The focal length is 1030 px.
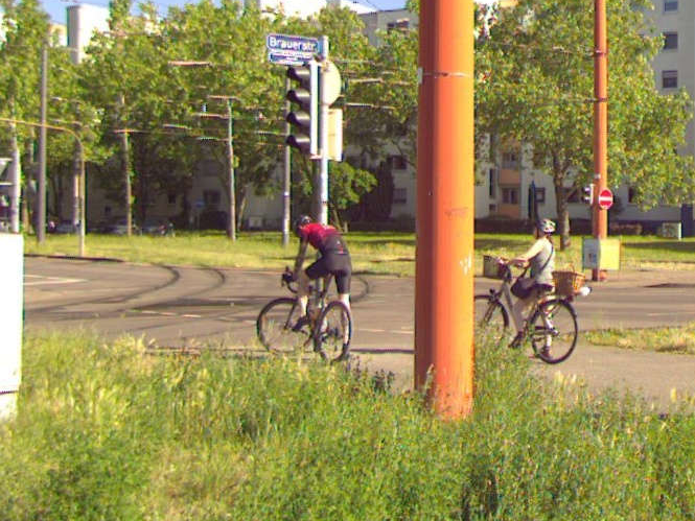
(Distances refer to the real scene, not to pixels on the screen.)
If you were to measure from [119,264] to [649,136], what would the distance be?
98.8 ft

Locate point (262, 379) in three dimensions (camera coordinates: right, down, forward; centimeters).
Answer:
(-59, 84, 785)

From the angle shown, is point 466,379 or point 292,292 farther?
point 292,292

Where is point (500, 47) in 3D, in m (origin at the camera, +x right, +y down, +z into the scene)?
(8.84, -11.81, 58.30)

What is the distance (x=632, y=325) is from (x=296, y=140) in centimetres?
514

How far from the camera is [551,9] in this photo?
53215mm

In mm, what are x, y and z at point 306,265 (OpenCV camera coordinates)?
(-433, 50, 12229)

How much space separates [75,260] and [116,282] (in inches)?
387

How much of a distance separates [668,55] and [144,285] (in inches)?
2236

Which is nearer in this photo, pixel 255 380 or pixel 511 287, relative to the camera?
pixel 255 380

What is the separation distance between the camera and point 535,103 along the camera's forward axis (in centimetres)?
4986

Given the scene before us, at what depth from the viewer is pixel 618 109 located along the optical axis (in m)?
51.7

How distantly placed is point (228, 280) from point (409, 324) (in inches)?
822

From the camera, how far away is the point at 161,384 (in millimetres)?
8627

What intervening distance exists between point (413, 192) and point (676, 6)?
7147 cm

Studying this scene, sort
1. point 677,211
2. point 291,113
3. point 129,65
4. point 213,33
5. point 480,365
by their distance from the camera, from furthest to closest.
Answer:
point 677,211, point 129,65, point 213,33, point 291,113, point 480,365

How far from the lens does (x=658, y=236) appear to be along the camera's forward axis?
6119cm

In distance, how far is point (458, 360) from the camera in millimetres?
7635

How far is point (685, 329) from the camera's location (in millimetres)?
12577

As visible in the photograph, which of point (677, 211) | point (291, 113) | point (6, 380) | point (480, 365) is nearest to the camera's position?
point (480, 365)

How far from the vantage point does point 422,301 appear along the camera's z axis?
7.65 m

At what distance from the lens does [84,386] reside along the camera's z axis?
8.17 m

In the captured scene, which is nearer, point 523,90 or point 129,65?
point 523,90
